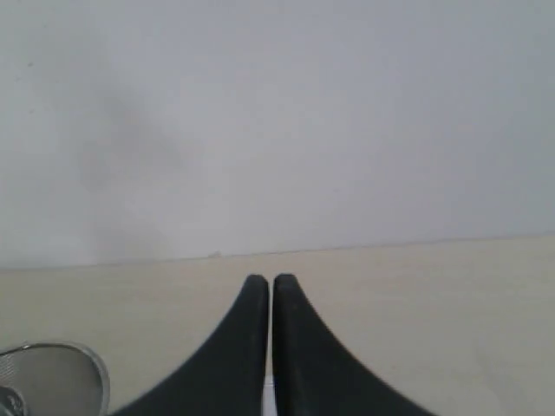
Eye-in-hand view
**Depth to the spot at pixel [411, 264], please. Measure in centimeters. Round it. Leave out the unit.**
63

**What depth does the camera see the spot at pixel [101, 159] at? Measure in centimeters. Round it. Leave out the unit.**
66

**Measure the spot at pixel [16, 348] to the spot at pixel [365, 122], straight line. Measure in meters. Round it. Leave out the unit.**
0.51

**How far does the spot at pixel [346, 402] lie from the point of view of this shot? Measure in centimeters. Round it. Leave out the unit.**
6

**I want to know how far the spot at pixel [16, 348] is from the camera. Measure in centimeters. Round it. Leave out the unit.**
47

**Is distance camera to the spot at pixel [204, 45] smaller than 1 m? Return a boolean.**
true

